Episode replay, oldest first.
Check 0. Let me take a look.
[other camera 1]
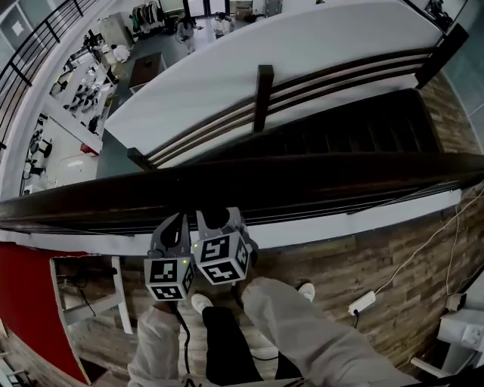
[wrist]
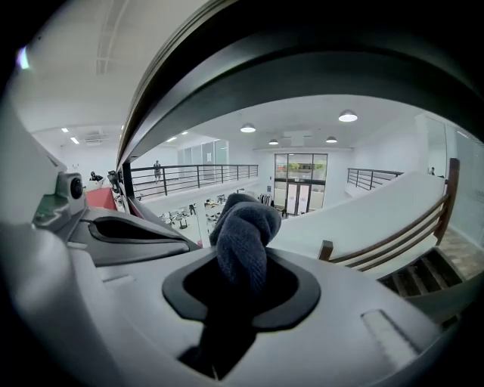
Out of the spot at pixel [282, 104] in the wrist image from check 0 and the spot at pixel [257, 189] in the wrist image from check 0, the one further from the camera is the spot at pixel [257, 189] in the wrist image from check 0.
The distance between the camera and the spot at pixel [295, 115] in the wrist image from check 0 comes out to 14.2 feet.
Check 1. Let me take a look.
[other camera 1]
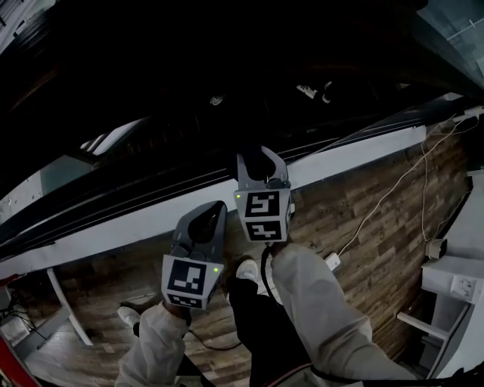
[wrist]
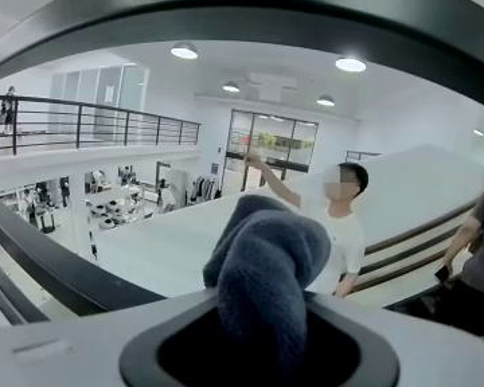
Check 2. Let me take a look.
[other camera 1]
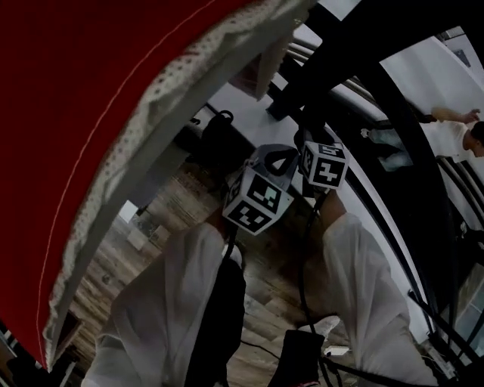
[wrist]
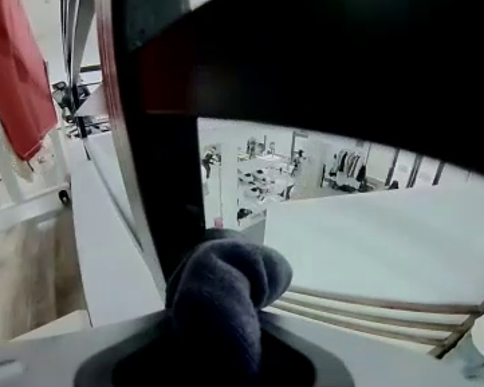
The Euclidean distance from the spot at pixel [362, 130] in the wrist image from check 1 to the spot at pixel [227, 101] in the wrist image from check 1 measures 16.3 feet.
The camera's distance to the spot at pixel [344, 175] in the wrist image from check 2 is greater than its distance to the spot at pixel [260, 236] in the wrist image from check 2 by 7.8 feet.
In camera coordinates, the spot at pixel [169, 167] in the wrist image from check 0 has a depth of 9.9 feet.
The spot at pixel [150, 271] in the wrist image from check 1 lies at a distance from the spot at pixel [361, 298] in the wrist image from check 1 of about 7.2 feet.
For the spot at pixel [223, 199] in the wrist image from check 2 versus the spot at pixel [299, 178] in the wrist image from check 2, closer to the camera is the spot at pixel [223, 199] in the wrist image from check 2.
